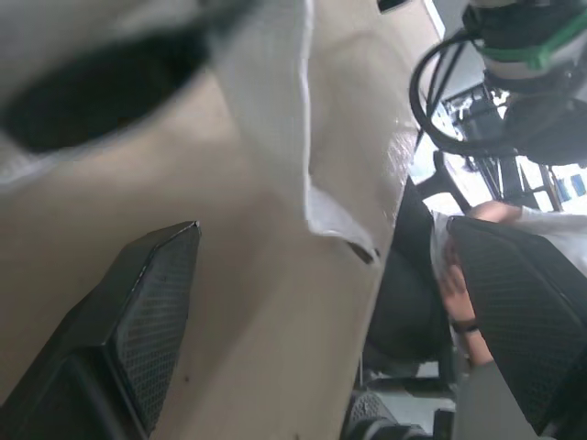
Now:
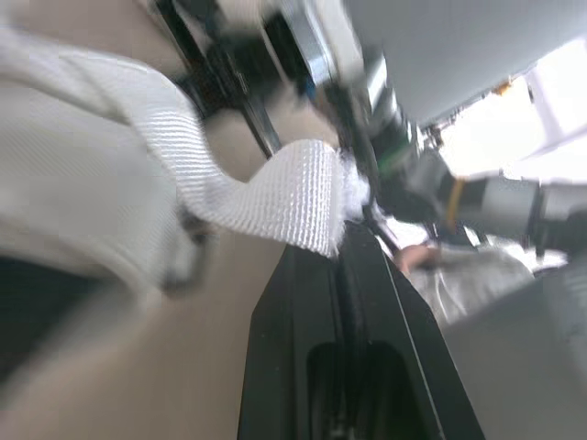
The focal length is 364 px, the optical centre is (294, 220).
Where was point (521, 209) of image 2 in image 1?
out of view
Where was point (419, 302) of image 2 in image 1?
on the gripper
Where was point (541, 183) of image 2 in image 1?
out of view
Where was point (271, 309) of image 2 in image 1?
on the gripper
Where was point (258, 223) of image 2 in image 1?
moved
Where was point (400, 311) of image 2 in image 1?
on the gripper
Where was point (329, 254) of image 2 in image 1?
moved
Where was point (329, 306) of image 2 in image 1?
on the gripper
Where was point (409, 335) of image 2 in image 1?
on the gripper
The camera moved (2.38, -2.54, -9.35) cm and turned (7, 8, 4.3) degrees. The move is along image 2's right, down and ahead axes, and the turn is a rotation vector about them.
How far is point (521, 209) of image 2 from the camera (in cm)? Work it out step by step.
Same point in image 1: out of view, so can't triangulate
Depth by eye ~ 32.1 cm
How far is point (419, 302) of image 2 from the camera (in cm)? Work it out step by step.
Same point in image 1: it moves with the camera, so can't triangulate
Depth by eye ~ 6.4 cm
